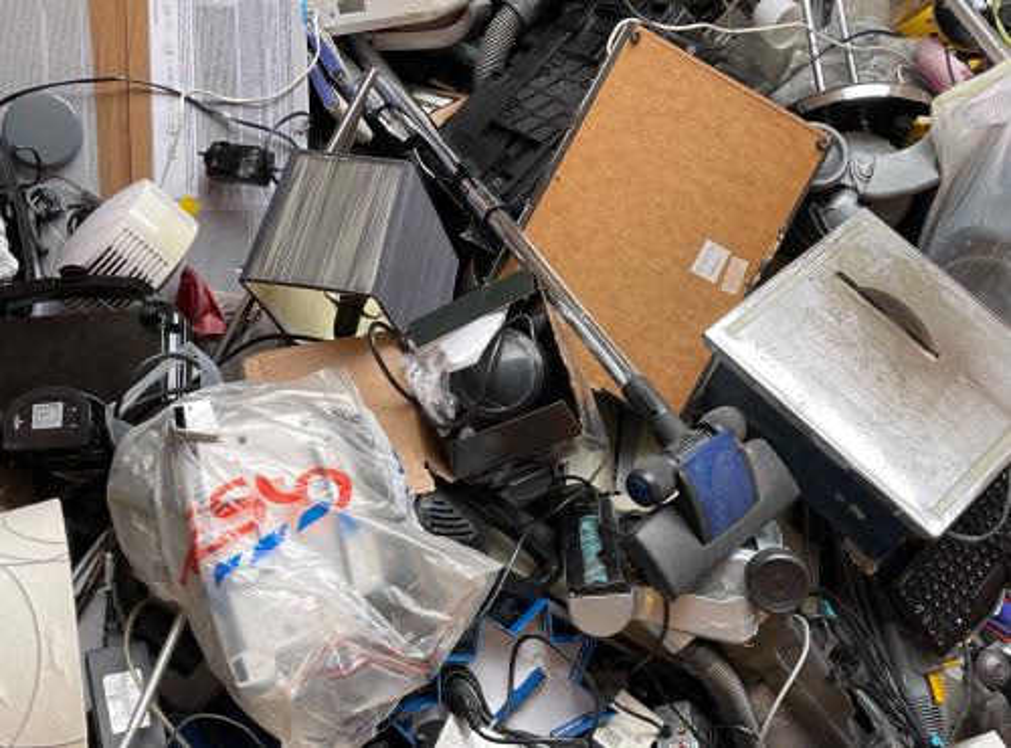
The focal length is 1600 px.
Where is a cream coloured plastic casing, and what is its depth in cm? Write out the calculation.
Position in the image: (132, 235)
Edge pixels: (61, 255), (195, 221)
Size in pixels = √((195 - 61)² + (255 - 221)²) = 138 px
True size ≈ 18.9 cm
Distance from the camera = focal length × true size / size in pixels = 1600 × 18.9 / 138 = 219.1 cm
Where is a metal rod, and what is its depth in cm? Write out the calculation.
Position in the image: (542, 273)
Edge pixels: (381, 79), (676, 443)
Size in pixels = √((676 - 381)² + (443 - 79)²) = 469 px
True size ≈ 64.0 cm
Distance from the camera = focal length × true size / size in pixels = 1600 × 64.0 / 469 = 218.3 cm
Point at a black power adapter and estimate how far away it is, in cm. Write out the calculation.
Position in the image: (239, 164)
Edge pixels: (205, 158), (271, 168)
Size in pixels = √((271 - 205)² + (168 - 158)²) = 67 px
True size ≈ 9.9 cm
Distance from the camera = focal length × true size / size in pixels = 1600 × 9.9 / 67 = 236.4 cm
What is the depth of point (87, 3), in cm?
236.7
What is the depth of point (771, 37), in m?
2.586
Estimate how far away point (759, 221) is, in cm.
236.3
